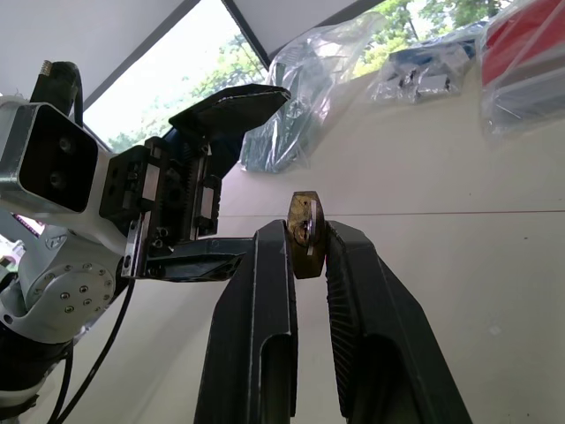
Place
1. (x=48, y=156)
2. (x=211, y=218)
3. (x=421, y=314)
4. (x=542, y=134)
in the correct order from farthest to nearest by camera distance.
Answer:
1. (x=542, y=134)
2. (x=211, y=218)
3. (x=48, y=156)
4. (x=421, y=314)

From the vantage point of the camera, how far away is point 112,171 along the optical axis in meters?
0.164

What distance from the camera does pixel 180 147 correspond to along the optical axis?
185 millimetres

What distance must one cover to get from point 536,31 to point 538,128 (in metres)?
0.100

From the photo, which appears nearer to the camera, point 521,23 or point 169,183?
point 169,183

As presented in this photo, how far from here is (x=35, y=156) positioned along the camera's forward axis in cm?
13.2

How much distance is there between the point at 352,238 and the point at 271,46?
847 millimetres

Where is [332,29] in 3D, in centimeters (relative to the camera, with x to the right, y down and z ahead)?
(8.3, -27.9, 52.9)

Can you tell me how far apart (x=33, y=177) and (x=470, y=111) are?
38.9cm

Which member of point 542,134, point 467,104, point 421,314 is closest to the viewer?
point 421,314

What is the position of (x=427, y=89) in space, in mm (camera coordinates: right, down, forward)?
(179, -146, 413)

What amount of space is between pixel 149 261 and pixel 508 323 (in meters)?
0.199

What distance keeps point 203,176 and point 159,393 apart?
0.279 metres

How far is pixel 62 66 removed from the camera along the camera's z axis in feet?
0.594

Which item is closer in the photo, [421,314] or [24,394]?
[421,314]

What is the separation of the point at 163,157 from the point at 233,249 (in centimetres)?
5.7

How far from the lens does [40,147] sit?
0.134 m

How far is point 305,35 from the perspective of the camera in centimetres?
55.7

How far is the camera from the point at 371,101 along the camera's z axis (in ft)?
1.659

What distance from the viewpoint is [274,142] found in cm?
52.5

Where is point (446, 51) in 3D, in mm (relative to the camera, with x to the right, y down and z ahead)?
(203, -193, 416)

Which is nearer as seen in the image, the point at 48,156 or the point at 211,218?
the point at 48,156

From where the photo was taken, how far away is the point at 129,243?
0.158m
